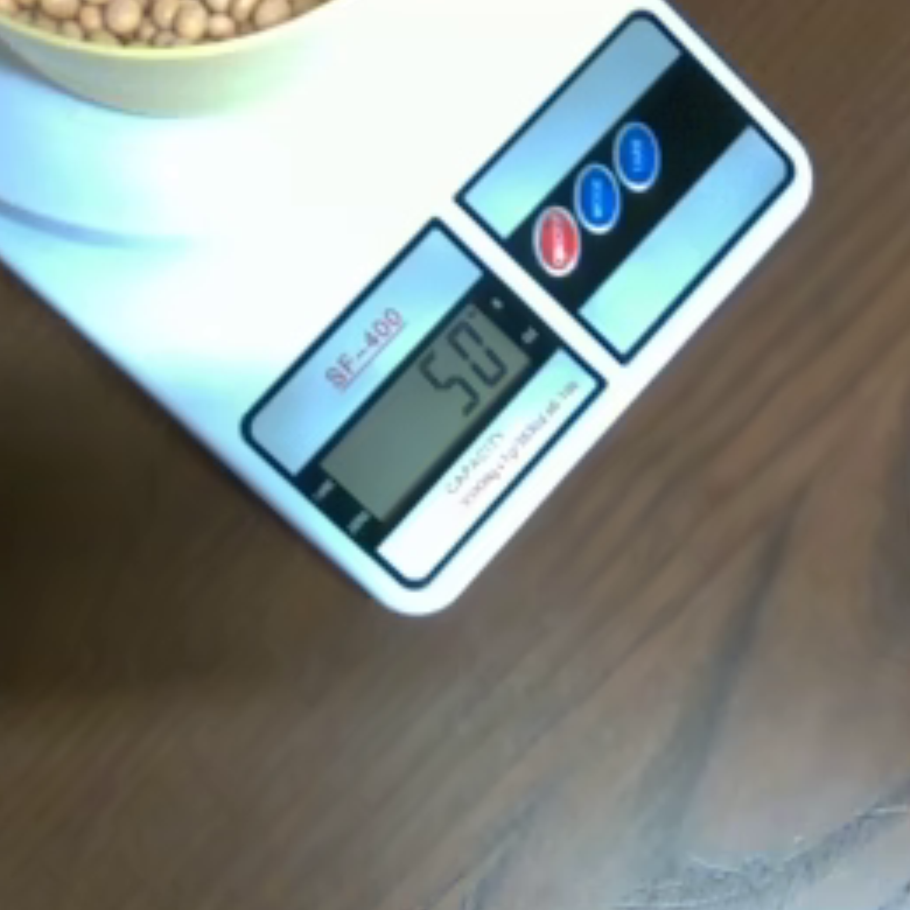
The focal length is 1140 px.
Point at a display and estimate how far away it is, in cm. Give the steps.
Position in the image: (446, 390)
Opposite edges: (352, 496), (502, 331)
Span in the image = √((502 − 352)² + (496 − 331)²) = 223 px
Actual span ≈ 5.2 cm
Distance from the camera = focal length × actual span / span in the image = 1140 × 5.2 / 223 = 26.6 cm
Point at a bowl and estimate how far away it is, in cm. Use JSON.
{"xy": [204, 75], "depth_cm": 21.1}
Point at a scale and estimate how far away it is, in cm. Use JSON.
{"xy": [393, 264], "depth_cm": 26.0}
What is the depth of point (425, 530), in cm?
26.0
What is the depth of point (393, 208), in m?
0.260
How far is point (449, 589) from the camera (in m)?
0.262
